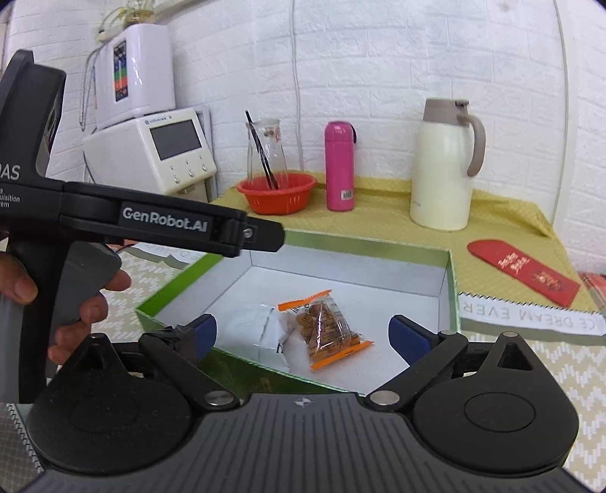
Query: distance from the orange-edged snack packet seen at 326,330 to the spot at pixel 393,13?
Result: about 66.5 cm
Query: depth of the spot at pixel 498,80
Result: about 42.8 cm
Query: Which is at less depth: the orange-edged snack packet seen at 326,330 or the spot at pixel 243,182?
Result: the orange-edged snack packet seen at 326,330
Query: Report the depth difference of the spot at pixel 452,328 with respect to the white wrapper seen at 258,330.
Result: about -4.6 cm
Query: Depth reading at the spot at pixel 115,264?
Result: about 11.8 cm
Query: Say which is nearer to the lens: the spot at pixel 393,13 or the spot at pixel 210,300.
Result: the spot at pixel 210,300
